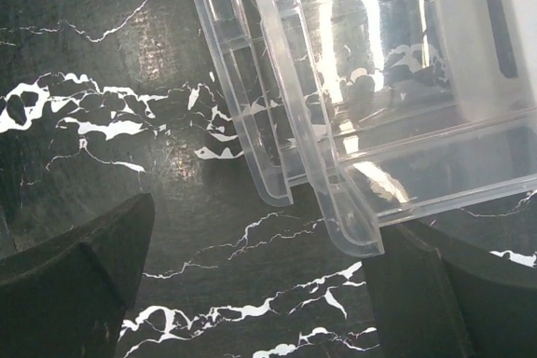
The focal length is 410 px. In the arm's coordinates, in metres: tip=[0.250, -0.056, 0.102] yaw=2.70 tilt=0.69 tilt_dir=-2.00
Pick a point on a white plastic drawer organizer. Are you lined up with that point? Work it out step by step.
White plastic drawer organizer: pixel (431, 54)
Where the gripper would land if lowered straight down: (253, 154)
Error right in the picture: about 0.100 m
Error up in the picture: about 0.057 m
Picture right, in the arm's axes = (cos(yaw), sin(yaw)) = (cos(2.70), sin(2.70)) = (-0.904, 0.427)
Picture up, in the arm's axes = (-sin(yaw), cos(yaw)) = (-0.427, -0.904)
Move = error right * picture right + error up * picture up = 0.100 * (-0.904, 0.427) + 0.057 * (-0.427, -0.904) = (-0.115, -0.009) m
Goal = tip + move = (0.250, -0.056) + (-0.115, -0.009) = (0.135, -0.065) m
Distance to move = sqrt((-0.115)^2 + (-0.009)^2) = 0.115 m
Lined up (within 0.02 m)? 0.115 >= 0.02, so no
